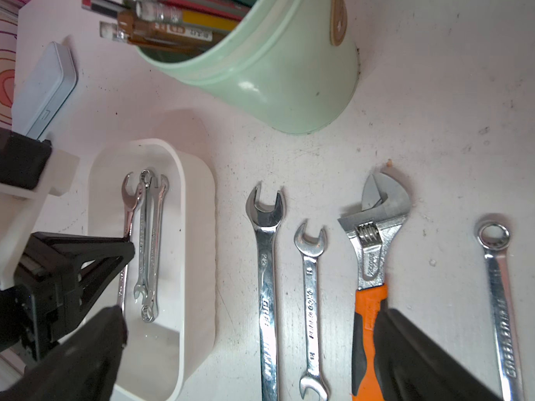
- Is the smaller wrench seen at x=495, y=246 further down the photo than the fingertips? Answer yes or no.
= no
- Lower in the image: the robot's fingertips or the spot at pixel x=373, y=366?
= the spot at pixel x=373, y=366
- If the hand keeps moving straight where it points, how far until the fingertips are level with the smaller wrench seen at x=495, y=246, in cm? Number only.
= 8
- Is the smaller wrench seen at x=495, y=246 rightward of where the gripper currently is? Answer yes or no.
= yes
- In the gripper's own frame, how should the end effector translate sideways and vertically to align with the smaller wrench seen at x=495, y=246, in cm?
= 17 to the right, 3 down
